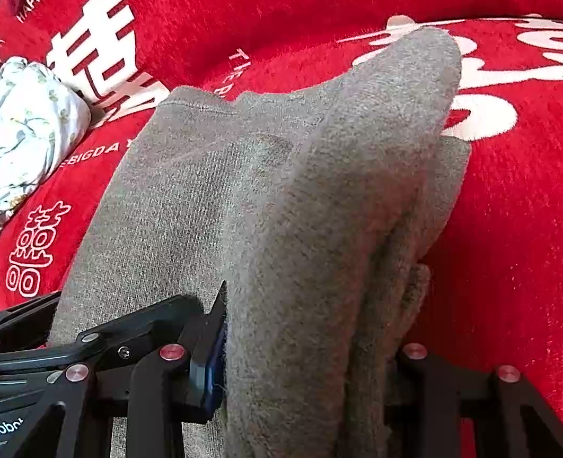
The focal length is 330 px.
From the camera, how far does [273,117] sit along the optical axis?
0.627 ft

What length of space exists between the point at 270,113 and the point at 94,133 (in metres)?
0.57

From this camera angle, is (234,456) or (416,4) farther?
(416,4)

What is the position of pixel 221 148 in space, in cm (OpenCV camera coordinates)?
(-3.0, -4.0, 16.0)

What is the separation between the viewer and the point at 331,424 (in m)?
0.07

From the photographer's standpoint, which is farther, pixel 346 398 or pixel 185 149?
pixel 185 149

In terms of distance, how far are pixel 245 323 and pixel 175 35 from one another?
498 millimetres

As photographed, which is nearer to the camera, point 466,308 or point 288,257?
point 288,257

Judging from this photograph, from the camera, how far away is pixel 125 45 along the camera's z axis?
49.6cm

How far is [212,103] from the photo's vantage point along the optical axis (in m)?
0.22

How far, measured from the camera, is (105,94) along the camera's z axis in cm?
58.6

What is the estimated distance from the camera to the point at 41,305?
0.14m

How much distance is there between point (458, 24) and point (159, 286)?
42.0 centimetres

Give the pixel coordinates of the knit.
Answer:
(300, 190)

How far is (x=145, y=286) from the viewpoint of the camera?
12.9 centimetres

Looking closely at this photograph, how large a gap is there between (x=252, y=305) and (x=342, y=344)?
26 mm

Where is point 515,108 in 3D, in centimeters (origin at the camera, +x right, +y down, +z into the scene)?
(17.1, -8.5, 18.1)

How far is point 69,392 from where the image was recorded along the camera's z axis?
6.5 centimetres
